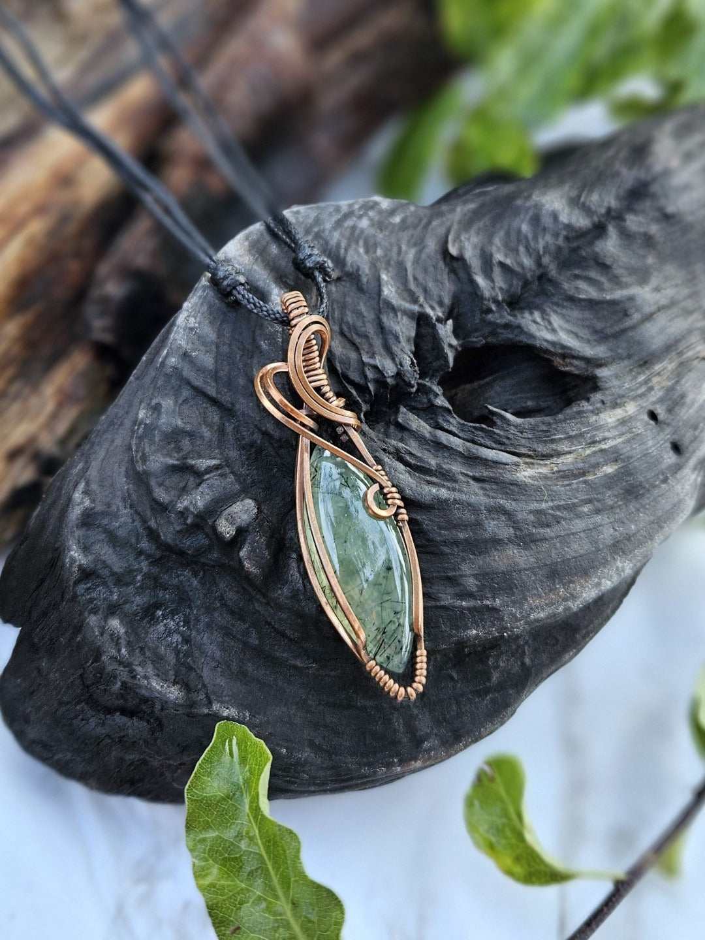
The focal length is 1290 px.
**Question:** Estimate the camera's range to the green leaf near (512, 826). I need it in cm. Reply in plain English.
**Answer:** Its depth is about 17.4 centimetres.

**Question:** Looking at this photo, what's the depth of the spot at (203, 547)? I need it in cm. Reply in plain English.
**Answer:** I'd estimate 16.9 centimetres.

**Question:** How far into the scene is the copper wire frame near (348, 423), counting from the camera? I need it in cm. Reply in plain English.
**Answer:** The depth is 17.1 centimetres.

**Question:** The spot at (691, 593) is how far from the camera? I need it in cm. Reply in plain English.
**Answer:** 23.2 centimetres from the camera.

**Question:** How far is the prehnite stone near (362, 560) from the pendant near (348, 516)? I need it in cm. Reply in plain English.
**Answer:** Around 0.6 centimetres, point to point.

